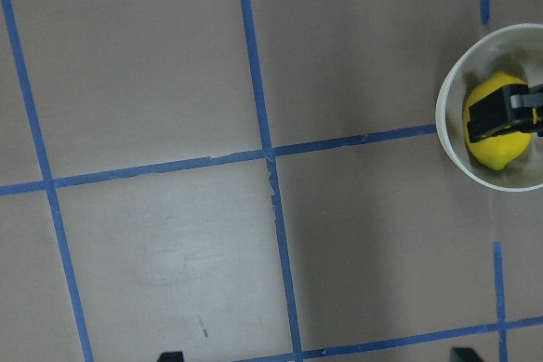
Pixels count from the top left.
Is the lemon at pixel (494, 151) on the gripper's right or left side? Right
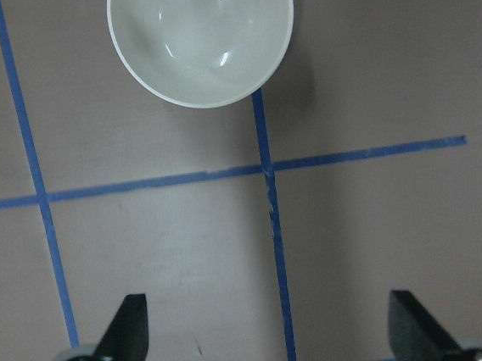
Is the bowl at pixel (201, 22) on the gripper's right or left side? Left
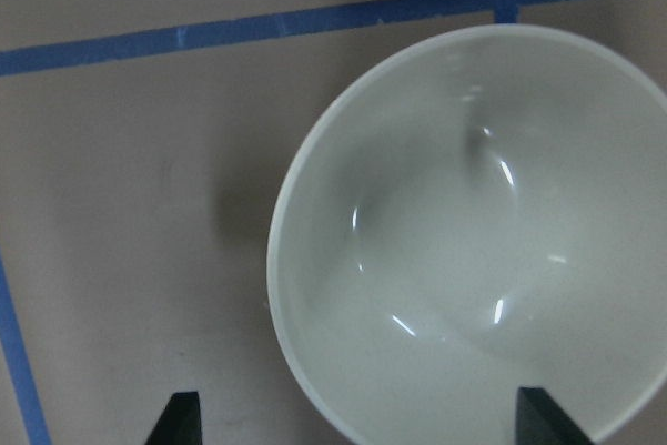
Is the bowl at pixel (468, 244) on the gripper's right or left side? Right
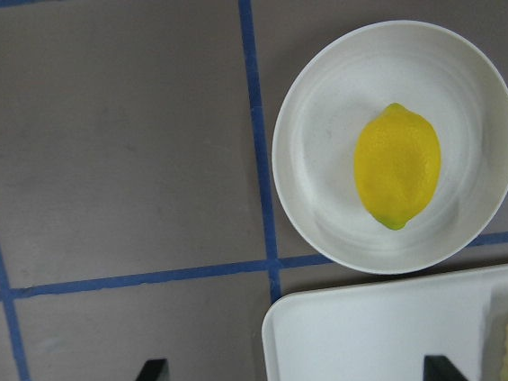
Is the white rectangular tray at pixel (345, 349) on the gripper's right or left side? Right
